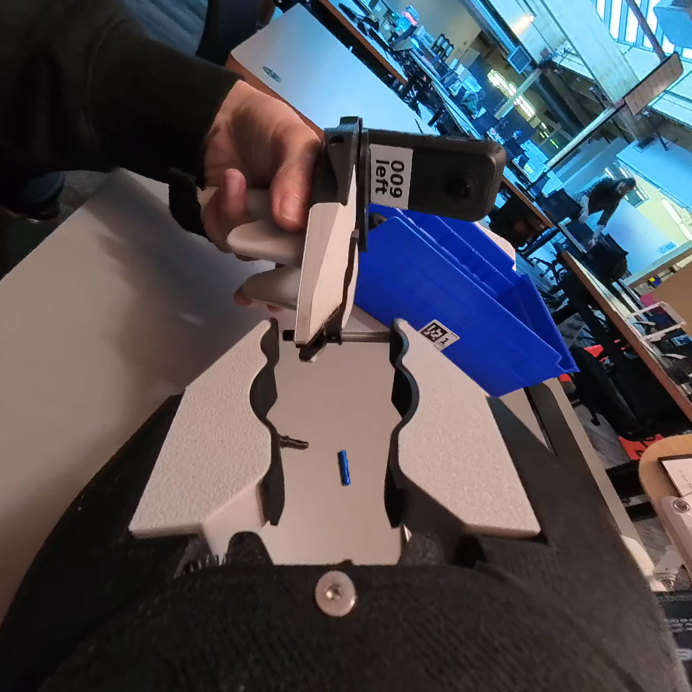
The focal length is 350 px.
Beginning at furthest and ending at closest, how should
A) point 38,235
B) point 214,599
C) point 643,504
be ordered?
point 643,504, point 38,235, point 214,599

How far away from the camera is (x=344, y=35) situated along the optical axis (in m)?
2.36

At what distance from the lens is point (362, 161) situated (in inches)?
7.59

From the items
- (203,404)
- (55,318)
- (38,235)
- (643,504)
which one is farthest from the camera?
(643,504)

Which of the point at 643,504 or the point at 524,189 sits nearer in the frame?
the point at 643,504

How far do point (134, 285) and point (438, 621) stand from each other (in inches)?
9.68

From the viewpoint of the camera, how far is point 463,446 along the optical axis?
7.8cm

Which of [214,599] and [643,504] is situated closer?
[214,599]

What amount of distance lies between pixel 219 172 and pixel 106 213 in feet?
0.31

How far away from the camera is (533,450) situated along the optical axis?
7.8 centimetres

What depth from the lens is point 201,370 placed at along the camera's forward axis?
0.22 meters

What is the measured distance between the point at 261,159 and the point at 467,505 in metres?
0.21

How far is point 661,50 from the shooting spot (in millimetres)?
4557

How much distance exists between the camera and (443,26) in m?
5.09

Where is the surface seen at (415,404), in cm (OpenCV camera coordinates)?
(1.8, 1.5, 9.0)

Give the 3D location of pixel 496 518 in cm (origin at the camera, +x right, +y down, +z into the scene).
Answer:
(2.7, 3.2, 6.4)

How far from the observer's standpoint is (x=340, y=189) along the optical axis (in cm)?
15.3

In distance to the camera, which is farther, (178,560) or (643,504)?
(643,504)

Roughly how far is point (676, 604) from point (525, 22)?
717.5cm

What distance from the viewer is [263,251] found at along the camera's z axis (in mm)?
156

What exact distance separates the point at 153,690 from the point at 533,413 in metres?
0.58

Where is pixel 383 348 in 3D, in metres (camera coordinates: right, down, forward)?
(0.040, 0.003, 0.373)

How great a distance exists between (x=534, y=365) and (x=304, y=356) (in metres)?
0.35
